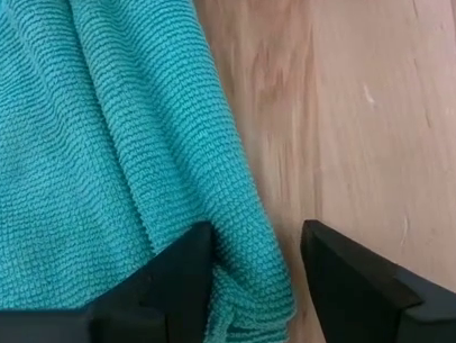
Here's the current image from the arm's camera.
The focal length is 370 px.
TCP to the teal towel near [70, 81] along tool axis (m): 0.031
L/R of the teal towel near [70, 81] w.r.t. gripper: left
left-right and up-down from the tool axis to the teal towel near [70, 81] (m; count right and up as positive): [-0.063, 0.043]
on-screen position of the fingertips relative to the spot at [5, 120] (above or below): below
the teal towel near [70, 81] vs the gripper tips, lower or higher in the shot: higher
